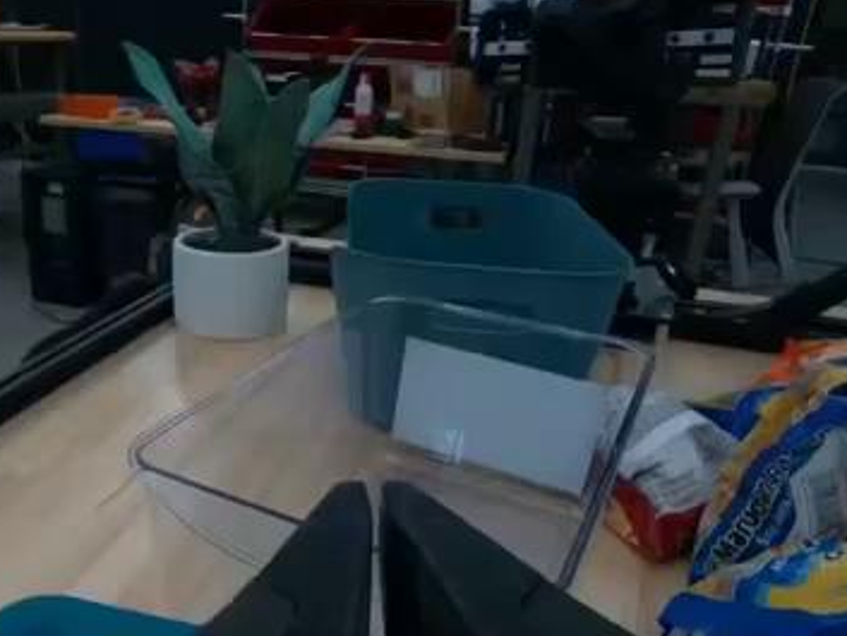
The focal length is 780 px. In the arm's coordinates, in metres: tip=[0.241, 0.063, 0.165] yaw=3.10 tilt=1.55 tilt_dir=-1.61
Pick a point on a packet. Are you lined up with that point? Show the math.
Packet: pixel (814, 474)
Spot straight below the gripper: below the picture
Error right in the picture ≈ 0.213 m
Error up in the picture ≈ 0.207 m
Picture right, in the arm's axes = (cos(yaw), sin(yaw)) = (cos(3.10), sin(3.10)) = (-0.999, 0.042)
Picture up, in the arm's axes = (-sin(yaw), cos(yaw)) = (-0.042, -0.999)
Move = error right × picture right + error up × picture up = 0.213 × (-0.999, 0.042) + 0.207 × (-0.042, -0.999) = (-0.221, -0.198) m
New position = tip + move = (0.241, 0.063) + (-0.221, -0.198) = (0.020, -0.135) m
Distance to move = √((-0.221)² + (-0.198)²) = 0.297 m
Lined up (within 0.02 m)? 0.297 ≥ 0.02, so no
